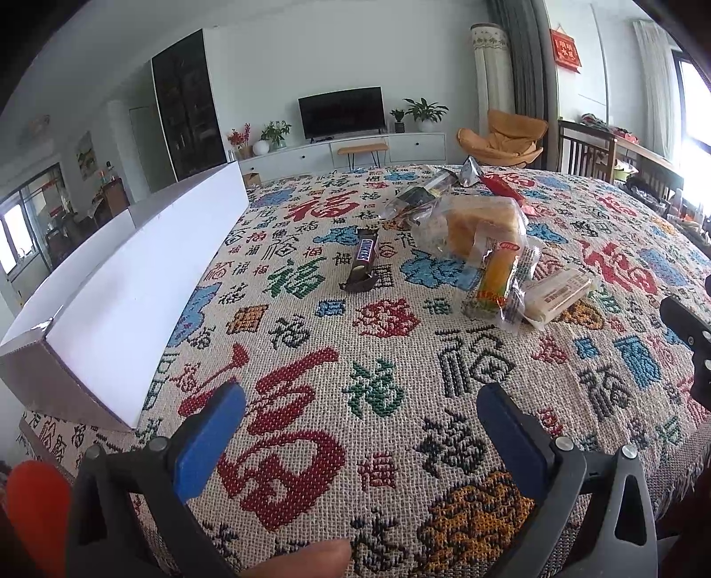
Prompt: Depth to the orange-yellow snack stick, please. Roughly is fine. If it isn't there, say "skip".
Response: 187 mm

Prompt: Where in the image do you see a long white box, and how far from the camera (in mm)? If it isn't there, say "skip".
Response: (x=133, y=284), 169 mm

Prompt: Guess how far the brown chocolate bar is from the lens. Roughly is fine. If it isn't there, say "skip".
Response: 243 mm

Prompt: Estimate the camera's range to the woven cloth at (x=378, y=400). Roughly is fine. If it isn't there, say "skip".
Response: 154 mm

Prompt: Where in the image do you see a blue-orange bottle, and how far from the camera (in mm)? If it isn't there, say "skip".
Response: skip

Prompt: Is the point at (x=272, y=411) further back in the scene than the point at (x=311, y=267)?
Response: no

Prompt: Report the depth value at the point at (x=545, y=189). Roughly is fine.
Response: 433 mm

